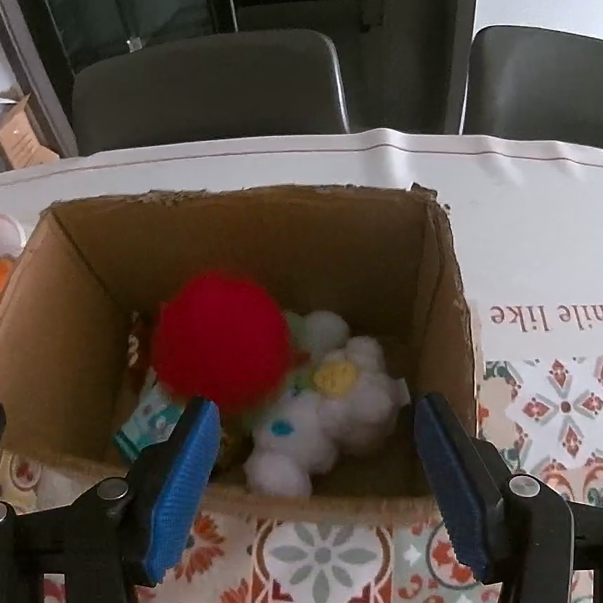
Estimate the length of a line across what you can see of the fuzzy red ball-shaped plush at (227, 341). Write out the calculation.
True size ≈ 7.6 cm
Endpoints: (170, 395), (274, 299)
Size in the image = √((274 − 170)² + (395 − 299)²) = 142 px
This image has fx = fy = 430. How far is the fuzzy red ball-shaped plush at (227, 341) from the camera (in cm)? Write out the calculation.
Distance = focal length × true size / size in the image = 430 × 7.6 / 142 = 23.0 cm
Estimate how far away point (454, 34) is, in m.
1.06
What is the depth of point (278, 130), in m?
0.50
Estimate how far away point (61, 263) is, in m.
0.24
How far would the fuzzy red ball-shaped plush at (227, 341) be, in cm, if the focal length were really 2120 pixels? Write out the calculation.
Distance = focal length × true size / size in the image = 2120 × 7.6 / 142 = 113.5 cm
